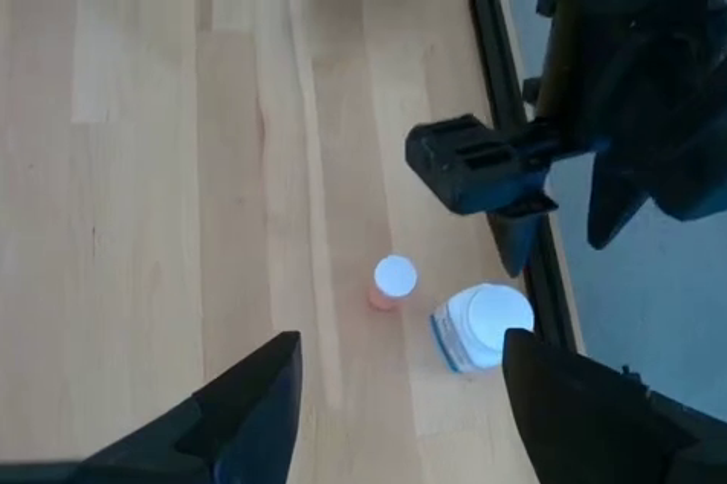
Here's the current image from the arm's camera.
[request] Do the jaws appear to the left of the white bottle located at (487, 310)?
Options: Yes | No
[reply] Yes
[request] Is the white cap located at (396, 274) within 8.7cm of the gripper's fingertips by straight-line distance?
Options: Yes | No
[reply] No
